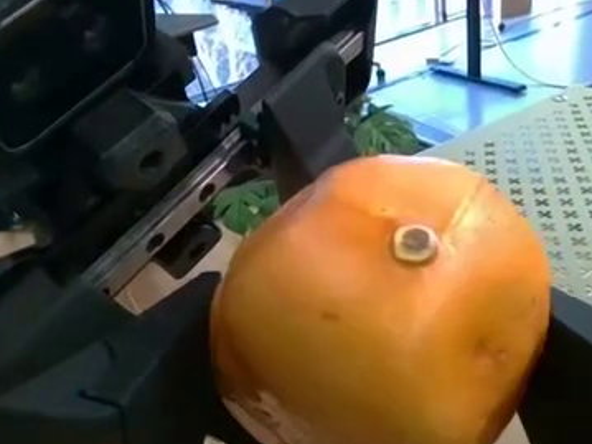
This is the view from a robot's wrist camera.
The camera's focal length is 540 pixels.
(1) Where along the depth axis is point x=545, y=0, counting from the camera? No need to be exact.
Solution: 4.5 m
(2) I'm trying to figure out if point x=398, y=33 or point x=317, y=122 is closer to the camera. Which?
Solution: Point x=317, y=122
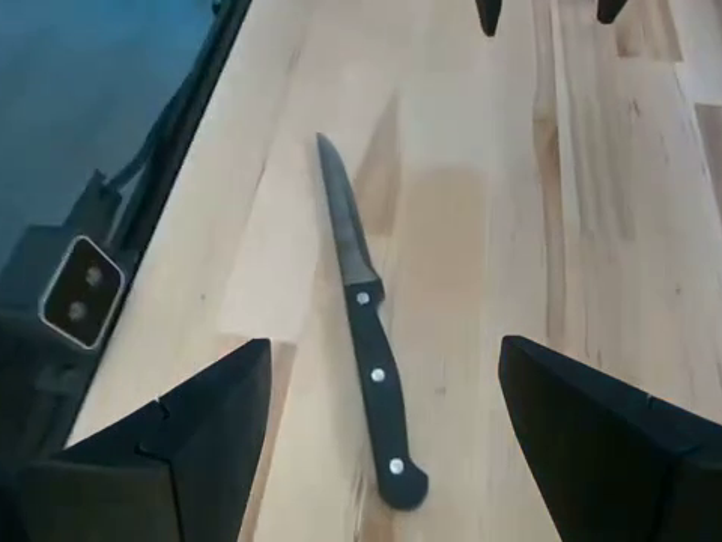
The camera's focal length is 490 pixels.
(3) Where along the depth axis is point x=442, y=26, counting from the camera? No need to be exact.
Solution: 0.4 m
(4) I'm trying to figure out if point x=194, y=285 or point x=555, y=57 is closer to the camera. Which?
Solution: Point x=194, y=285
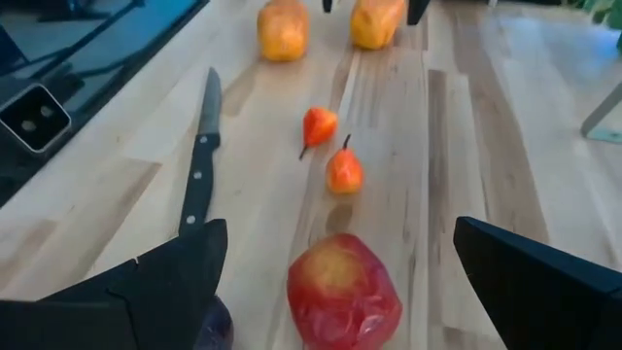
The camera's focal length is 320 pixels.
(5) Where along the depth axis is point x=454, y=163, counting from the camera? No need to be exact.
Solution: 0.3 m
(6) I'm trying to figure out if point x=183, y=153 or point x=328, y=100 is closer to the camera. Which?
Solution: Point x=183, y=153
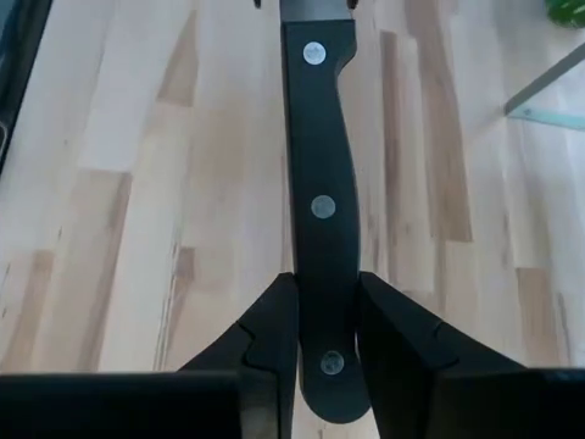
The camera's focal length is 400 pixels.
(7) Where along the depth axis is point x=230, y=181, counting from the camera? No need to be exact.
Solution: 0.3 m
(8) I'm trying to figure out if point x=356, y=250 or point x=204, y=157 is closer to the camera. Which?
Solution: Point x=356, y=250
